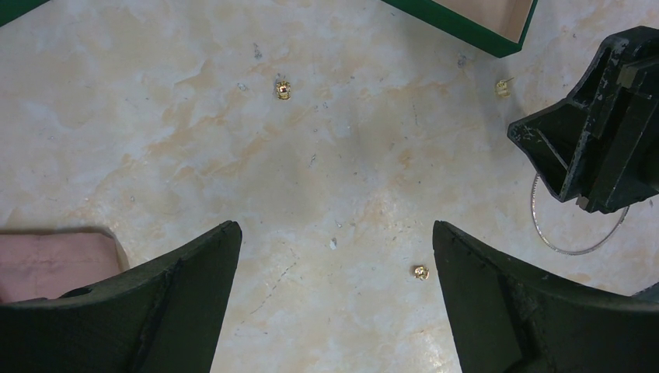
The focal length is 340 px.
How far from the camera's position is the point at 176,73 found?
0.215 m

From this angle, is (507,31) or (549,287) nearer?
(549,287)

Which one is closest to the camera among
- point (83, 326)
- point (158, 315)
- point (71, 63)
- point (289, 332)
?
point (83, 326)

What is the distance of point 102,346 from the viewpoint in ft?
0.205

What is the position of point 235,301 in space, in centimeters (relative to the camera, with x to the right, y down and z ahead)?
(-7.2, 8.2, 24.1)

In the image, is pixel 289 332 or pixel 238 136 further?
pixel 289 332

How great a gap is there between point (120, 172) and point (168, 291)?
0.162 meters

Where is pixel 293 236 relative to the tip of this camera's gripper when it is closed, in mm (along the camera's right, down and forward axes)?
(-30, 17, 96)

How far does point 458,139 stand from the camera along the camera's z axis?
26.7 centimetres

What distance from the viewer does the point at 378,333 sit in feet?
0.889

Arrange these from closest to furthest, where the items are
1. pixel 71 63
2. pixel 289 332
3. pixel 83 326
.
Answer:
pixel 83 326
pixel 71 63
pixel 289 332

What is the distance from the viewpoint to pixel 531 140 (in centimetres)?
24.0

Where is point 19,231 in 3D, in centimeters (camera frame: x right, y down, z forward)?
(-19.4, 2.8, 20.4)

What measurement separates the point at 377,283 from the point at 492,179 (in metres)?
0.128

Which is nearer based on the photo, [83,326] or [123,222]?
[83,326]

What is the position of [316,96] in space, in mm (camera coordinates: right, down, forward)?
(-13, -63, 237)

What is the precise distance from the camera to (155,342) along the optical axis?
0.263 ft

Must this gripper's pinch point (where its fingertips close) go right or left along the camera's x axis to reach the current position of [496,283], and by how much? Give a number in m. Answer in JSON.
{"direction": "right", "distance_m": 0.043}

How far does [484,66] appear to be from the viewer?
26.5 centimetres

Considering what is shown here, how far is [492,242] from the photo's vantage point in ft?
0.938

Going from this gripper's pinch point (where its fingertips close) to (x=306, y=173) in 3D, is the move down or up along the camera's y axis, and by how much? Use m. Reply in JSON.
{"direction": "up", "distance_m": 0.029}

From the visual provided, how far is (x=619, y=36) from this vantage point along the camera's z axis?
0.153 metres

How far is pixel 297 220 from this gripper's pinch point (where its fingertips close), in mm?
99

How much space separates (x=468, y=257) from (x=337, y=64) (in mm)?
175

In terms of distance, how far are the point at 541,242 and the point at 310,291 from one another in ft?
0.689

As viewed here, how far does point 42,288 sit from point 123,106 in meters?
0.118
